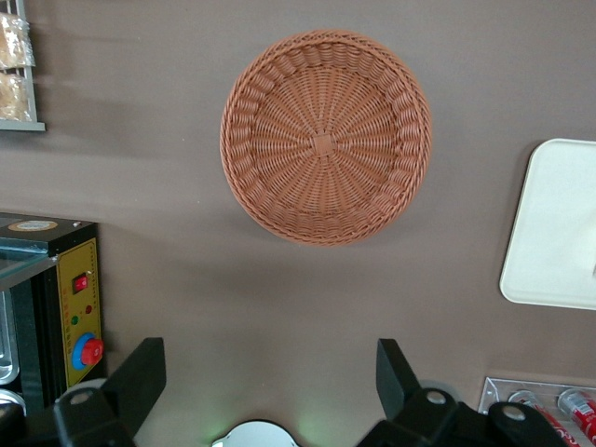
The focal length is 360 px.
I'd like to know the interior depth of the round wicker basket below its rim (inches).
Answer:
2
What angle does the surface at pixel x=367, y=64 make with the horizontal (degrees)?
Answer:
61
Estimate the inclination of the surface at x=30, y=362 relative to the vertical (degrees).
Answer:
78
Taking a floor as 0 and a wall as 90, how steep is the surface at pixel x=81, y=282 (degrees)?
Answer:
90
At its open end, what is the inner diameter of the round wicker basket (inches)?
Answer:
11
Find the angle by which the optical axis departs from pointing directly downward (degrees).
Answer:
14
